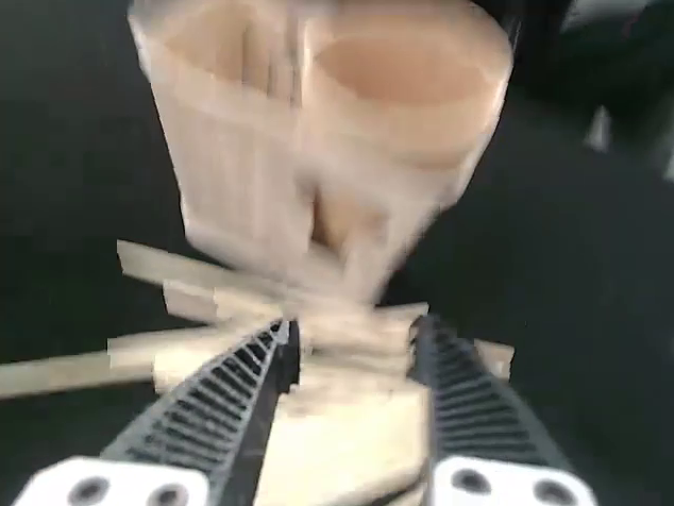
- how far is point (x=279, y=359) from point (x=76, y=391) in real life
- The distance is about 20.5 centimeters.
- distance camera point (x=122, y=58)
- Close to 36.3 centimeters.
- Judging from the image, how far is point (x=203, y=219) from point (x=122, y=58)?
- Looks like 15.9 centimeters.
- For point (x=296, y=475) and point (x=517, y=415), whose distance to the camera is larger?
- Point (x=296, y=475) is farther.
- How far into the scene is point (x=76, y=391), counting from the camera?
- The depth is 27.2 centimeters.
- Give me the depth of point (x=279, y=359).
- The camera is 12.3 centimeters from point (x=279, y=359).
- Taking depth into account, what's the distance between point (x=582, y=166) and point (x=517, y=415)?
- It's about 35.1 centimeters.
